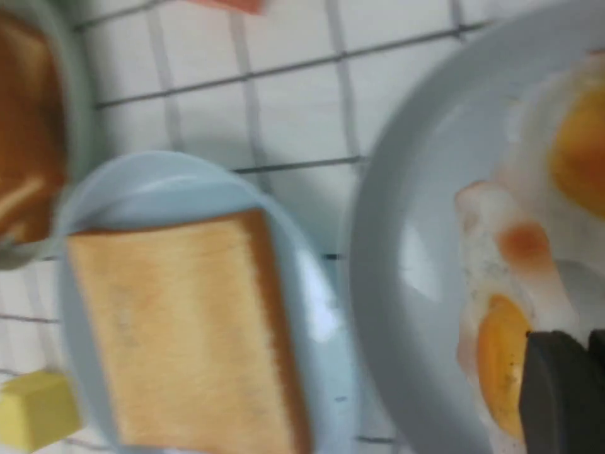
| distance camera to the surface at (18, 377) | 37.0 centimeters |
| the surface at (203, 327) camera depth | 26.2 centimeters |
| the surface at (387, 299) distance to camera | 22.2 centimeters |
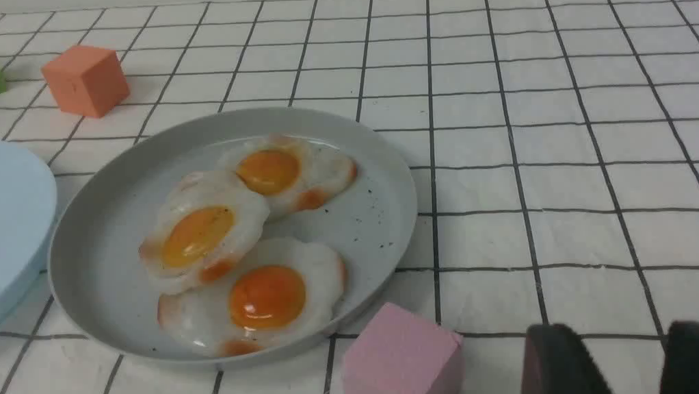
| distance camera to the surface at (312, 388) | 26.3 centimeters |
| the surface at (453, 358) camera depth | 23.0 centimeters |
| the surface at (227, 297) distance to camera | 29.7 centimeters |
